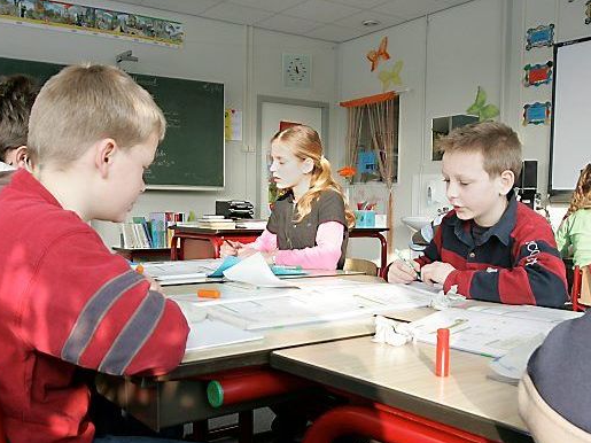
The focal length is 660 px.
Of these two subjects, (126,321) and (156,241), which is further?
(156,241)

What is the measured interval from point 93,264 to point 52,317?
0.09m

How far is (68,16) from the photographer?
552 centimetres

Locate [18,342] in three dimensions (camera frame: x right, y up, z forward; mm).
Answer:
(-374, -165, 887)

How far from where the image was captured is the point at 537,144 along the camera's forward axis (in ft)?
16.1

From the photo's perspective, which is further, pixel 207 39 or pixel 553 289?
pixel 207 39

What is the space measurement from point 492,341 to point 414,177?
16.4ft

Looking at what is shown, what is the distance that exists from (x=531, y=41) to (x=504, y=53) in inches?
9.1

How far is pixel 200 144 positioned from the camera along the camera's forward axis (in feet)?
19.7

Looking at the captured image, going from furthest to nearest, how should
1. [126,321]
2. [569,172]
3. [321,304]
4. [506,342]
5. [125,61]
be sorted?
[125,61], [569,172], [321,304], [506,342], [126,321]

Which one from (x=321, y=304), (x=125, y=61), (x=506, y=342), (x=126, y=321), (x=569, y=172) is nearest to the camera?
(x=126, y=321)

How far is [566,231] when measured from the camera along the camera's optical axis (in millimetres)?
3132

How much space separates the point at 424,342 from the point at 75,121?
680 millimetres

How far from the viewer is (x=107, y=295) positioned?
0.88 m

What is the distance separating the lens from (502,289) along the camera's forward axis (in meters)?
1.51

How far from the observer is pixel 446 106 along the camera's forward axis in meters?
5.67

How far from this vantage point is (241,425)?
2016 mm

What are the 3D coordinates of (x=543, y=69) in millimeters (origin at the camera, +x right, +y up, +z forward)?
(1811, 1102, 4885)

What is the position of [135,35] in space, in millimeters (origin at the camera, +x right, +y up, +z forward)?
(-1371, 1594, 5815)

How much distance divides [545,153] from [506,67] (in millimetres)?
769

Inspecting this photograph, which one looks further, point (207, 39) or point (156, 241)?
point (207, 39)

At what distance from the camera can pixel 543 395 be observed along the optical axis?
59 cm

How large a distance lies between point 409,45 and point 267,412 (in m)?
4.17
